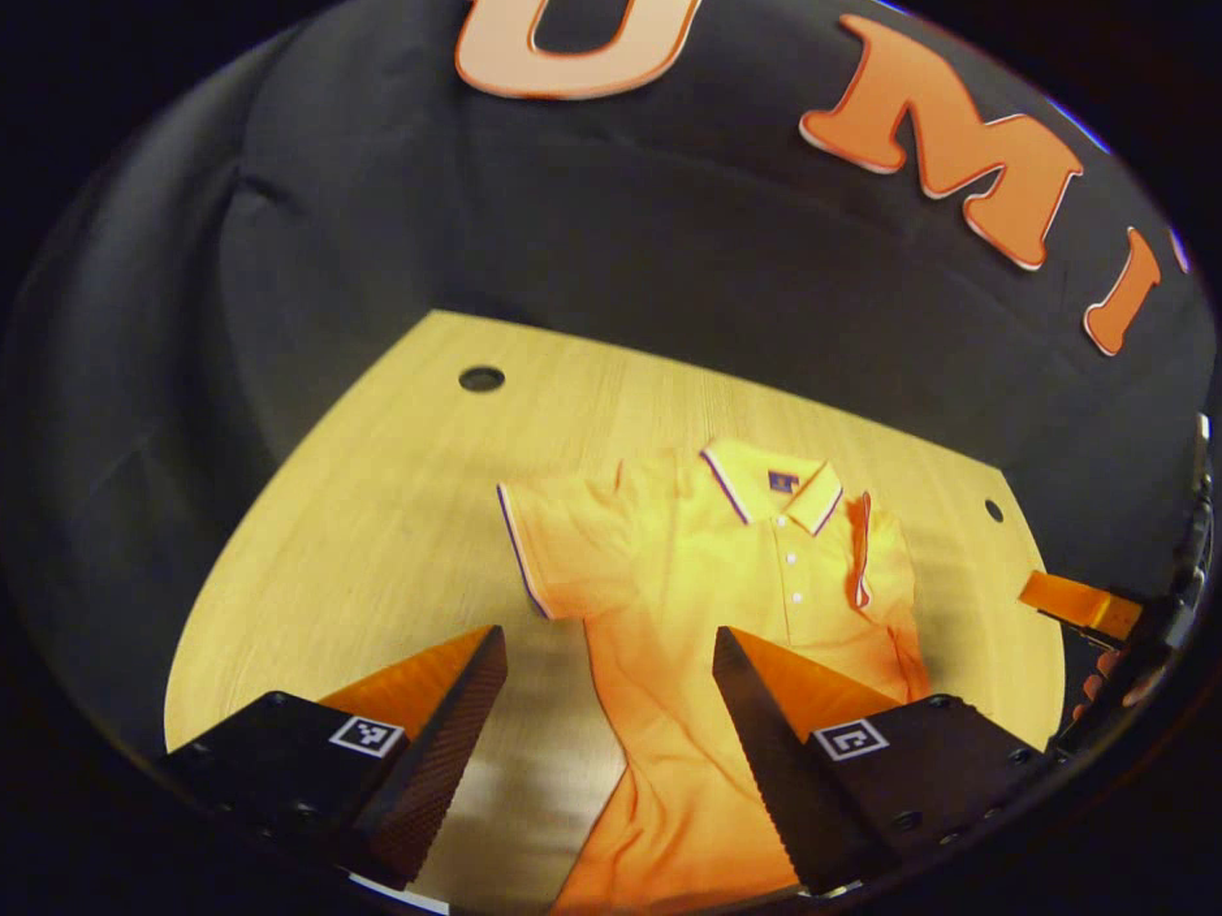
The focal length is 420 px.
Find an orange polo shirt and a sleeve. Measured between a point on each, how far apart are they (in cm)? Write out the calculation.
Orange polo shirt: pixel (706, 543), depth ~ 35.8 cm
Sleeve: pixel (566, 510), depth ~ 37.0 cm
Offset in the image plane ~ 12.9 cm
Depth offset = 37.0 - 35.8 = 1.2 cm
Straight-line distance = sqrt(offset in the image plane**2 + depth offset**2) = sqrt(12.9**2 + 1.2**2) = 13.0 cm
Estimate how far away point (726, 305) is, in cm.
48.8
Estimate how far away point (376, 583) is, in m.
0.281
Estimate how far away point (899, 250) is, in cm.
35.5
